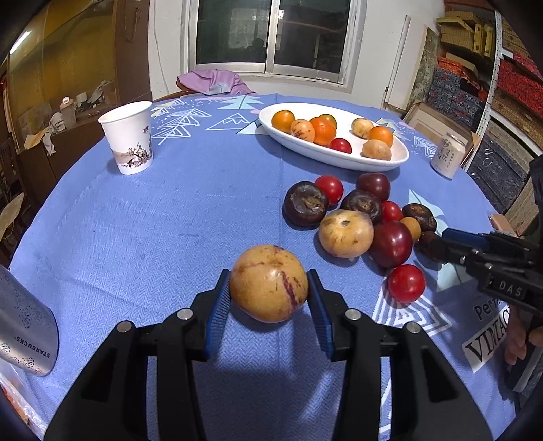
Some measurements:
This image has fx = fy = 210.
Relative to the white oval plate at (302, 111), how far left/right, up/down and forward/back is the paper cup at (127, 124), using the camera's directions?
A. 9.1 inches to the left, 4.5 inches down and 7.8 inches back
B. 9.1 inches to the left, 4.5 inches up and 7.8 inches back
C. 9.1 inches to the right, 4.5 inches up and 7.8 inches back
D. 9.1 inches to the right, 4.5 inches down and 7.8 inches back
A.
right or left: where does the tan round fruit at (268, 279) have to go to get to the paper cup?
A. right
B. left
B.
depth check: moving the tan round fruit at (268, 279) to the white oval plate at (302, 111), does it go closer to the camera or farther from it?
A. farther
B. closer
A.
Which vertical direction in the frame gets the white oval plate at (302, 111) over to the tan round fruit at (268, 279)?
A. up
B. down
B.
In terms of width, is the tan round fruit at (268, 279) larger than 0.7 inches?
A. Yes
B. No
A.
